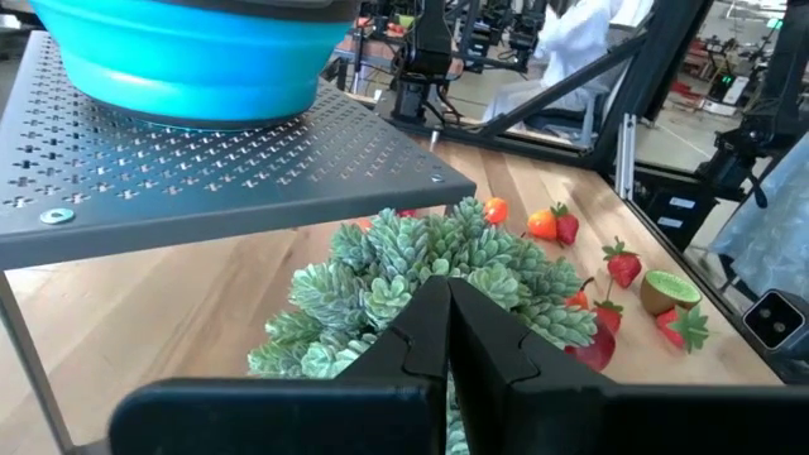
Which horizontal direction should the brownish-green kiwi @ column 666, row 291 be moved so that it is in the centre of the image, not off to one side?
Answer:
left
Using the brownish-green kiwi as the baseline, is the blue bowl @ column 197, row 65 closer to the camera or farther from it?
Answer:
closer
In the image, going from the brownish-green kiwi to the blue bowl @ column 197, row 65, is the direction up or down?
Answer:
up
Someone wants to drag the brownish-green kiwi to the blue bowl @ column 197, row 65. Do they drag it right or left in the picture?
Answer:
left
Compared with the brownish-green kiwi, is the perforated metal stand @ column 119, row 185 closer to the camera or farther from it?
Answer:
closer
